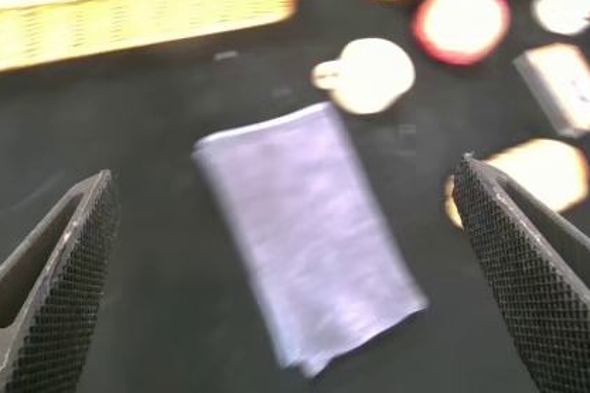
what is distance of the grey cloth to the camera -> about 32.5 centimeters
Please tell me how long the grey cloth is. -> about 17.7 centimeters
